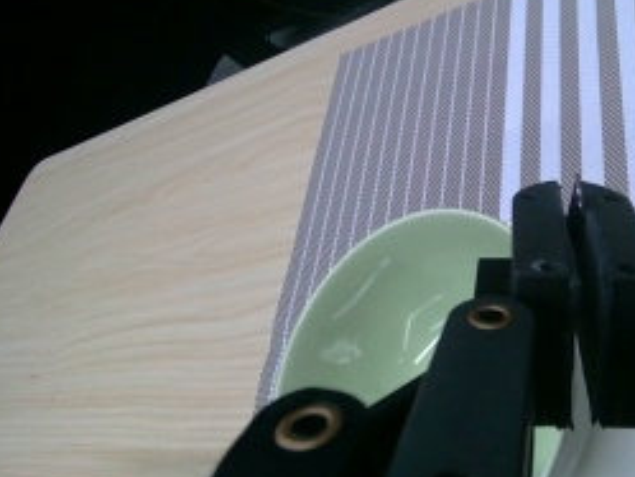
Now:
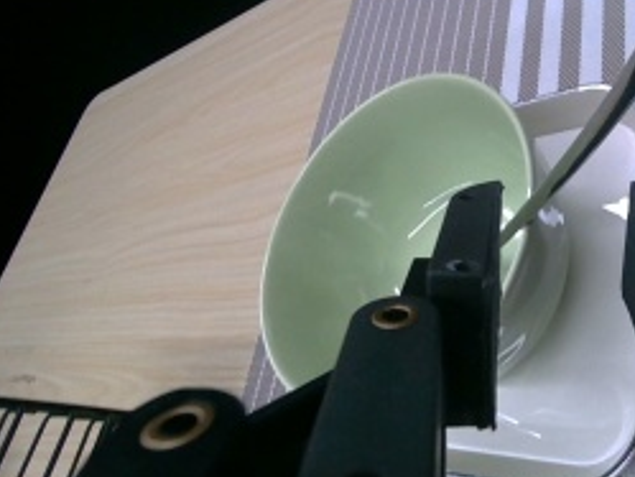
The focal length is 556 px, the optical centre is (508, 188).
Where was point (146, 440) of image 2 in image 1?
on the gripper
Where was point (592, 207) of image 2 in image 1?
hidden
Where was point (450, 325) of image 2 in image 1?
on the gripper
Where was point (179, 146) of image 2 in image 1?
[143, 227]
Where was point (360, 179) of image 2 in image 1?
[369, 306]
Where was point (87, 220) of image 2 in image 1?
[34, 305]
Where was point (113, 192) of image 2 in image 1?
[65, 274]
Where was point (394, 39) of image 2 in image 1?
[381, 130]
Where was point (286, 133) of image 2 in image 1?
[267, 223]
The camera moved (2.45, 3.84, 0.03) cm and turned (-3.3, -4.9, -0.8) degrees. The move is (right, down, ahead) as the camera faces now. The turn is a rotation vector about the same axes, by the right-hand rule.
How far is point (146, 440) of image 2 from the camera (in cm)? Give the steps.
In image 1: it moves with the camera, so can't triangulate
Depth ≈ 5.4 cm
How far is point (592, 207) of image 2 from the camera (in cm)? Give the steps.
In image 1: hidden, so can't triangulate
Depth ≈ 22.4 cm
